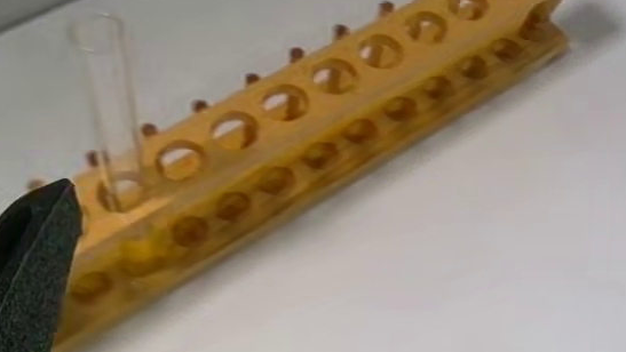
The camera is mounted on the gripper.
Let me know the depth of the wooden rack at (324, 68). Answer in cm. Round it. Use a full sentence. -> Measured from the camera, the wooden rack at (324, 68) is 38 cm away.
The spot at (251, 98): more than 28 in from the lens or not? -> no
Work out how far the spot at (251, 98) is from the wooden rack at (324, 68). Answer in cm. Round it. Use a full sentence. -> The straight-line distance between the spot at (251, 98) and the wooden rack at (324, 68) is 4 cm.
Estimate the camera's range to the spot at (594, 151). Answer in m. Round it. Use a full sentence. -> Relative to the camera, the spot at (594, 151) sits at a depth of 0.46 m.
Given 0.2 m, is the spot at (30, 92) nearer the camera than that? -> no
